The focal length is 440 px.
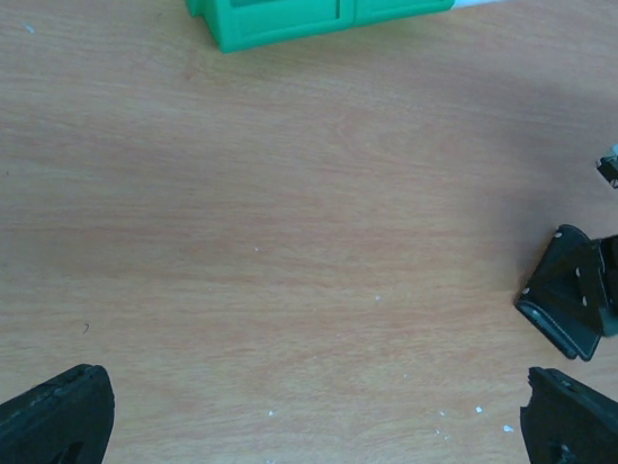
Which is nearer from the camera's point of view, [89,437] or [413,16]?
[89,437]

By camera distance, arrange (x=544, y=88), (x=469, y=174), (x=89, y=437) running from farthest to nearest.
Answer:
(x=544, y=88) → (x=469, y=174) → (x=89, y=437)

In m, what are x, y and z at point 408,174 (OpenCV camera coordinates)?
(0.086, -0.050, 0.381)

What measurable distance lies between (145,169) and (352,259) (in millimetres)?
164

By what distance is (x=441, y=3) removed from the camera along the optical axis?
413 millimetres

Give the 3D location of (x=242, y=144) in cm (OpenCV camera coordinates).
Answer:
(-5.1, -6.6, 33.7)

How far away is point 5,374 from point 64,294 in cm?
5.2

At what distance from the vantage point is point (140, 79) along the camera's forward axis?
1.066 ft

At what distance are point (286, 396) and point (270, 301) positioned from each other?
6.5cm

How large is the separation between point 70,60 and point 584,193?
483mm

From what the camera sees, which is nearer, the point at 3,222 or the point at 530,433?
the point at 530,433

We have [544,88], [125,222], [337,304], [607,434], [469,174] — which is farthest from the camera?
[544,88]

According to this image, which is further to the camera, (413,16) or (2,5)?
(413,16)

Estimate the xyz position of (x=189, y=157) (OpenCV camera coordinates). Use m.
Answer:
(-0.086, -0.054, 0.320)

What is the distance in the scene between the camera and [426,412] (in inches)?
12.70

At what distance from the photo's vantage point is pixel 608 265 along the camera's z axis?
0.960 ft

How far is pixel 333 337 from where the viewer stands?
316 millimetres

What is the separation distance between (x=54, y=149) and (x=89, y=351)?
134mm

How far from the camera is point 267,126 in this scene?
13.75 inches

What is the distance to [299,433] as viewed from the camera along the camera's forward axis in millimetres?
289

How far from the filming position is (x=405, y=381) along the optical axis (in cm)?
32.4

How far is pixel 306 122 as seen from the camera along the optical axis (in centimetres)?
36.3

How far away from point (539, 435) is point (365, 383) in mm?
238
